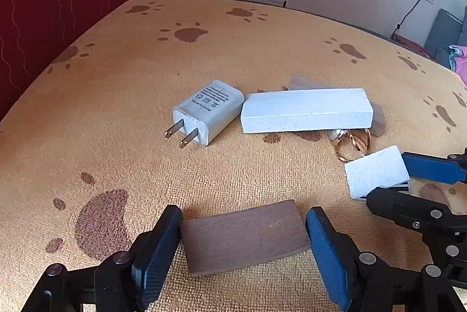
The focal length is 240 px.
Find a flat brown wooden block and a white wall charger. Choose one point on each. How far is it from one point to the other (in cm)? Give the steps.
Flat brown wooden block: pixel (245, 242), depth ≈ 10.7 cm
White wall charger: pixel (207, 112), depth ≈ 15.0 cm
Offset across the image ≈ 7.0 cm
Depth offset = 15.0 - 10.7 = 4.3 cm
Straight-line distance = √(offset across the image² + depth offset²) = √(7.0² + 4.3²) = 8.2 cm
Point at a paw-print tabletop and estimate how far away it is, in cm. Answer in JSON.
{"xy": [46, 124], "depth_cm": 15.0}
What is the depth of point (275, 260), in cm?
11.7
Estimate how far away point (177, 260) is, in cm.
10.9
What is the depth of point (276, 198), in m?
0.14
